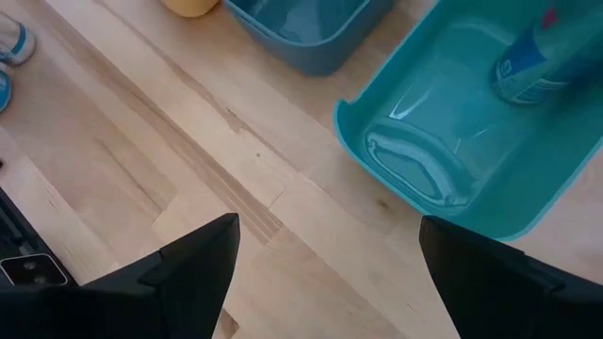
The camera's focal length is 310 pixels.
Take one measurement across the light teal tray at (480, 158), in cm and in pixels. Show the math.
Physical size ≈ 15.3 cm
Edges: (408, 36), (561, 190)
Apparent size = sqrt((561 - 408)^2 + (190 - 36)^2) = 217 px
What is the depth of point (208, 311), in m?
0.080
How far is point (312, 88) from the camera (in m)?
0.303
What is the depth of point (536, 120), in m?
0.257
